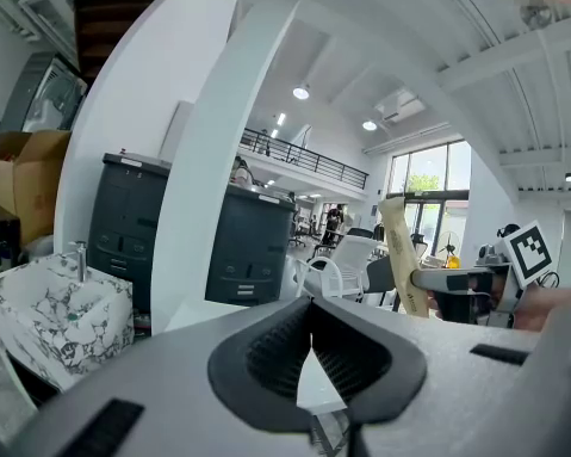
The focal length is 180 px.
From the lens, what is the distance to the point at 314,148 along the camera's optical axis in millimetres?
6018

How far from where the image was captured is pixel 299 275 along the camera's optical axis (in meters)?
1.507

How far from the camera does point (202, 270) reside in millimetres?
725

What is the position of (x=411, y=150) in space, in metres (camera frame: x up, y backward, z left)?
(2.796, -5.264, -4.594)

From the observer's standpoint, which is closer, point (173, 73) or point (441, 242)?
point (173, 73)

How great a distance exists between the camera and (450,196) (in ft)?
12.719

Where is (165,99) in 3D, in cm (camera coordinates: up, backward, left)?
(126.6, -141.2, 126.9)

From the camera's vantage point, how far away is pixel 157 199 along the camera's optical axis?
91.7 cm

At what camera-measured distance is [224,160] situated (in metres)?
0.679

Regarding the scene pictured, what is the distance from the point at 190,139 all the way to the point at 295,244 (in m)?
4.950

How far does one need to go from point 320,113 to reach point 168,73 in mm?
5704

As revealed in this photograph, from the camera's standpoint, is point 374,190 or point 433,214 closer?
point 433,214

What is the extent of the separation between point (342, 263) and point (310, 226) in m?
4.814

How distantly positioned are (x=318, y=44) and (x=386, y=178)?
16.732 ft

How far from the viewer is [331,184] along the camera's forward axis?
6385mm

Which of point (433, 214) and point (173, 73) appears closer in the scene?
point (173, 73)

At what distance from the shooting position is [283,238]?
1.188m

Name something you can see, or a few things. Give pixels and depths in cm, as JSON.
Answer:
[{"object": "packet", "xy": [399, 254], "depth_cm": 22.5}]
